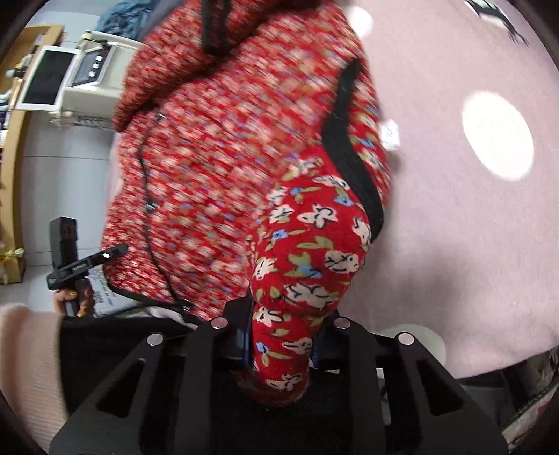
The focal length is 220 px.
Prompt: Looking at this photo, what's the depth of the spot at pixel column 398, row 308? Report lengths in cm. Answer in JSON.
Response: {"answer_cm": 16.9}

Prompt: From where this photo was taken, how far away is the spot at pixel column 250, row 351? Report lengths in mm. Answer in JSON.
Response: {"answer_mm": 72}

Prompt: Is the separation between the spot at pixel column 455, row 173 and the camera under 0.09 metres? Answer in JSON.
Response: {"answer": false}

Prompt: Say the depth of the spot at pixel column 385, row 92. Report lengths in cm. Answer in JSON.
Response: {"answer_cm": 16.0}

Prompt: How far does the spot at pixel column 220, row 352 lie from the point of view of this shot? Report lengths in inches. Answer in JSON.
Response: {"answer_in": 2.7}

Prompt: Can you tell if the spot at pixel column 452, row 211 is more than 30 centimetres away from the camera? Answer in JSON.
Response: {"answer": false}

